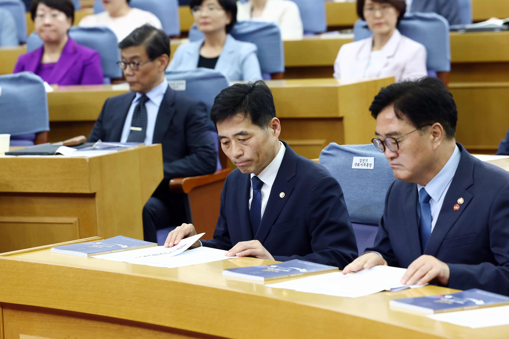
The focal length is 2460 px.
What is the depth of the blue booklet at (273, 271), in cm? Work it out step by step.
Endpoints: (223, 273), (337, 268)
Real size ≈ 37.6 cm
Apparent size = √((337 - 223)² + (273 - 268)²) = 114 px
Distance from the camera = focal length × real size / apparent size = 2460 × 37.6 / 114 = 811.4 cm
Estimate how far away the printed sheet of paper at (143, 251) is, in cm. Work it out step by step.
Endpoints: (93, 257), (204, 234)
Real size ≈ 38.5 cm
Apparent size = √((204 - 93)² + (257 - 234)²) = 113 px
Distance from the camera = focal length × real size / apparent size = 2460 × 38.5 / 113 = 838.1 cm
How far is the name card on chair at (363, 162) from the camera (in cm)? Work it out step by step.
Endpoints: (352, 162), (373, 163)
Real size ≈ 7.6 cm
Apparent size = √((373 - 352)² + (163 - 162)²) = 21 px
Distance from the camera = focal length × real size / apparent size = 2460 × 7.6 / 21 = 890.3 cm
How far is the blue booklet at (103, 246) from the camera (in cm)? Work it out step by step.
Endpoints: (50, 249), (156, 244)
Real size ≈ 36.2 cm
Apparent size = √((156 - 50)² + (249 - 244)²) = 106 px
Distance from the camera = focal length × real size / apparent size = 2460 × 36.2 / 106 = 840.1 cm
